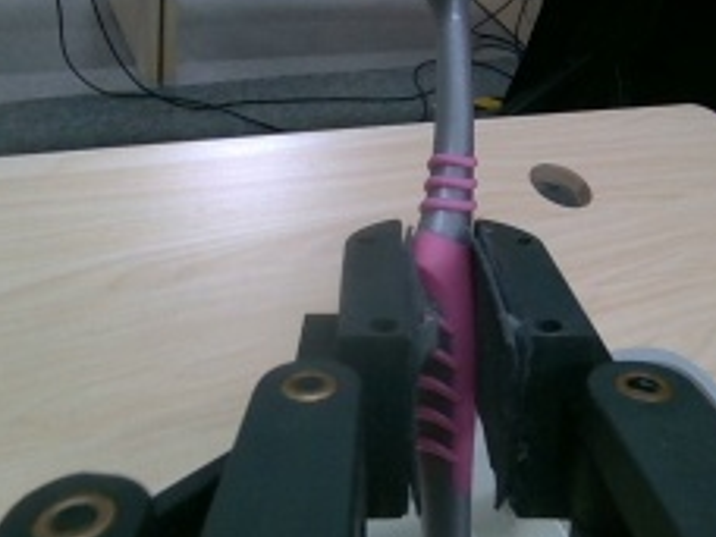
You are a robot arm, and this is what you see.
- Camera-wise, the spot at pixel <240, 199> or the handle near <447, 331>, which is closer? Answer in a sentence.
- The handle near <447, 331> is the nearer one.
- Any idea how far the spot at pixel <108, 92> is from the handle near <447, 331>? Answer in a sentence.
- They're about 161.0 cm apart.
- Out of the spot at pixel <576, 83> and the spot at pixel <491, 356>, which is closer in? Answer in a sentence.
- The spot at pixel <491, 356> is nearer the lens.
- distance from camera to the spot at pixel <36, 105>? Tell me briefly.
- Roughly 146.4 cm from the viewpoint.
